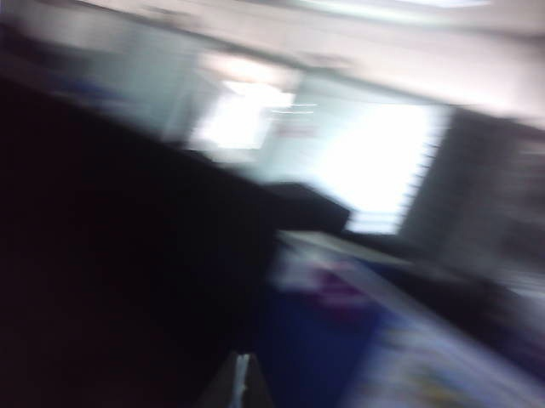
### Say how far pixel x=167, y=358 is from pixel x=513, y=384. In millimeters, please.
472

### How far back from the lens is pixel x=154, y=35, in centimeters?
189.7

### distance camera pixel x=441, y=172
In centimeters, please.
113.5

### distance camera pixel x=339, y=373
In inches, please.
26.4

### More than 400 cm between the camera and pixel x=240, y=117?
nope

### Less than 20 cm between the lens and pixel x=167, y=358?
nope

